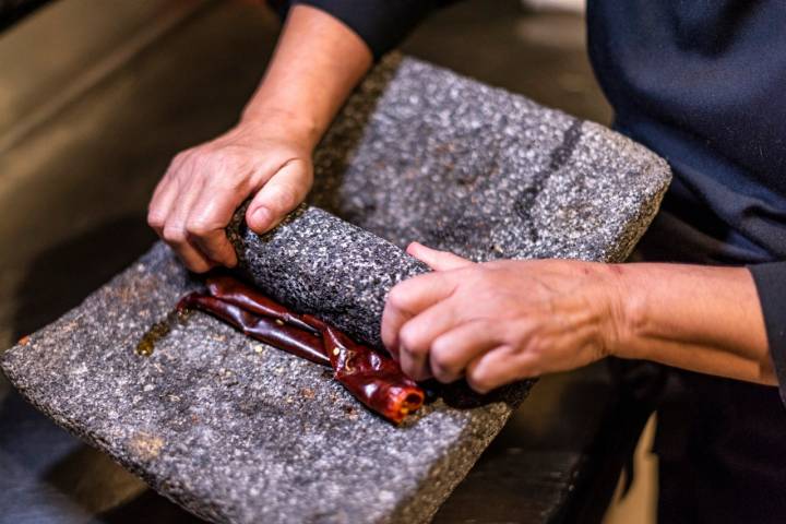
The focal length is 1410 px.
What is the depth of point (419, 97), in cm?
101.9
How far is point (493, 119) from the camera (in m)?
0.984
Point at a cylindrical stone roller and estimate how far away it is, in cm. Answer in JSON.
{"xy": [324, 269], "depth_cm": 86.4}
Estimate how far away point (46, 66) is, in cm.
119.9
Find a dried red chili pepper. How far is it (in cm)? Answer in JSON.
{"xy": [313, 346], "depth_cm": 88.1}
